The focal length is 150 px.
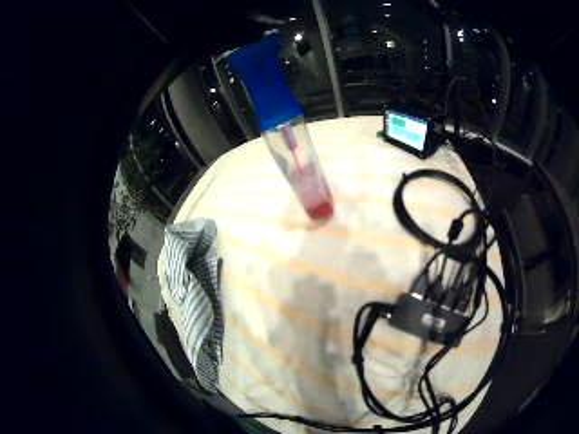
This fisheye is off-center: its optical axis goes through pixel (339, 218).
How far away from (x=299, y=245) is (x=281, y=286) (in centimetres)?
6.9

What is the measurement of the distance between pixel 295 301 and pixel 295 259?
0.061 meters

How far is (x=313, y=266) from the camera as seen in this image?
0.650 feet

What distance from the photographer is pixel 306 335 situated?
0.487 feet

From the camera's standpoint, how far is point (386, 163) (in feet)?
0.913

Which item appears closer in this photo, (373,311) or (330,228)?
(373,311)

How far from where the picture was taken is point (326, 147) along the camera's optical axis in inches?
14.06

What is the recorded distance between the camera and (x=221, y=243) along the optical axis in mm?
255

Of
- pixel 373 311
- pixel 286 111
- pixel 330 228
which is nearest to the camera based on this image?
pixel 286 111

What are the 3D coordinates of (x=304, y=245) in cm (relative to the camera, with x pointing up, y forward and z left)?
(-4.0, 21.8, 5.2)

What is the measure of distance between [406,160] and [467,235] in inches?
7.52

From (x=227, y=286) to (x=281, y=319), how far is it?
5.16 inches

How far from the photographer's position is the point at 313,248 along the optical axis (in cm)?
21.2

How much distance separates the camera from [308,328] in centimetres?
15.4

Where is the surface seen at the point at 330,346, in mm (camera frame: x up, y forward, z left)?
(-156, 137, 11)

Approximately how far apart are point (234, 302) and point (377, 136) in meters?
0.475

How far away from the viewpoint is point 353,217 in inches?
8.99

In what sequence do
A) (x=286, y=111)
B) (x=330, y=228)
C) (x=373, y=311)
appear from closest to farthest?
(x=286, y=111), (x=373, y=311), (x=330, y=228)

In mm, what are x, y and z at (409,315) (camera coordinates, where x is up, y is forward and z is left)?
(-108, 131, -79)

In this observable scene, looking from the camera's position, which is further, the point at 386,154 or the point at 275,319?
the point at 386,154

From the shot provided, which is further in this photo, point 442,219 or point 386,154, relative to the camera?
point 386,154

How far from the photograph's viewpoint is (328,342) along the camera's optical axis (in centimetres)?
14.0

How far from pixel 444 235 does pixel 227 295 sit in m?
0.374
